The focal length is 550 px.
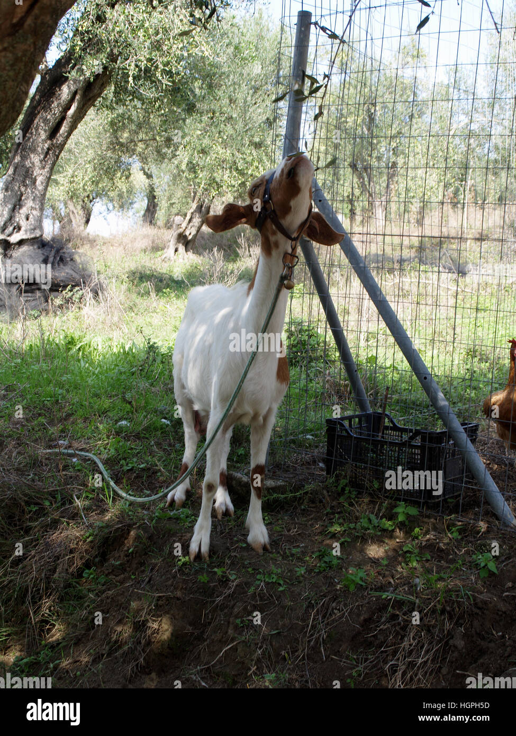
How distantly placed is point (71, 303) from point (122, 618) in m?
6.57

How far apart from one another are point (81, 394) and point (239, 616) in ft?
10.1

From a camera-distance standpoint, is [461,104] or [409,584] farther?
[461,104]

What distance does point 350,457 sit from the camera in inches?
158

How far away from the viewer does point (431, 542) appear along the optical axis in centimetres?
341

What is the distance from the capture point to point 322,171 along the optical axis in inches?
174

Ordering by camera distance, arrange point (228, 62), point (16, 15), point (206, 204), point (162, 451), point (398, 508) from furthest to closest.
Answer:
1. point (206, 204)
2. point (228, 62)
3. point (162, 451)
4. point (398, 508)
5. point (16, 15)

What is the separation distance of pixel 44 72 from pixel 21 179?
192 cm

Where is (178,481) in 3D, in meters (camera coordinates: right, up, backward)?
(-0.51, -0.73, -3.52)

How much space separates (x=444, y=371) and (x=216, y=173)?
9.88 m

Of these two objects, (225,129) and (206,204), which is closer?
(225,129)

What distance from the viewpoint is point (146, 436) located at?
16.0 ft

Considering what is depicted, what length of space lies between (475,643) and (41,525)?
2.78 meters

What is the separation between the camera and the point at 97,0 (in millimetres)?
8266

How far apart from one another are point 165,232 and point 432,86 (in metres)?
17.0

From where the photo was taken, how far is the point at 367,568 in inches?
127

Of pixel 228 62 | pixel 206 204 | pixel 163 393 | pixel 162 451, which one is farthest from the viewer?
pixel 206 204

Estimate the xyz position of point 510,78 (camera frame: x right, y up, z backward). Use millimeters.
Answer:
(2244, 2566, -4883)

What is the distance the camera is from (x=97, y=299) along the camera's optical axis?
923 centimetres

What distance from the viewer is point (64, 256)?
9.99 meters

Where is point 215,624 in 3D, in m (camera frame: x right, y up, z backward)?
(-0.23, -1.42, -3.05)

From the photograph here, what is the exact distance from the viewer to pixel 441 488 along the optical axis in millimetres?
3627

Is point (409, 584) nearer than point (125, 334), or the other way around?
point (409, 584)
